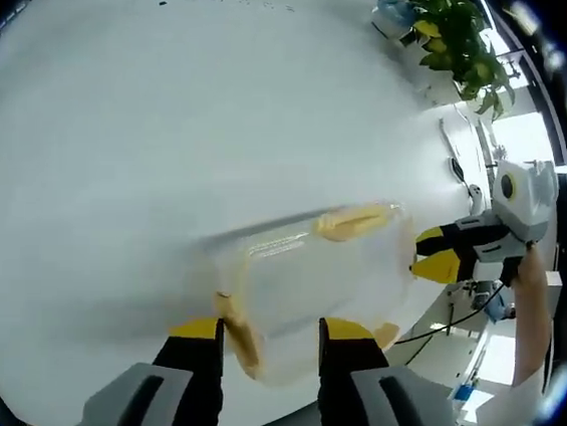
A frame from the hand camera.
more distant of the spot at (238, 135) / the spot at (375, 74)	spot at (375, 74)
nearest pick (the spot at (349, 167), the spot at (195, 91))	spot at (195, 91)
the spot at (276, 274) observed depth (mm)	191
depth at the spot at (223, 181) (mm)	175
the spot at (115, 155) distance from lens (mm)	132
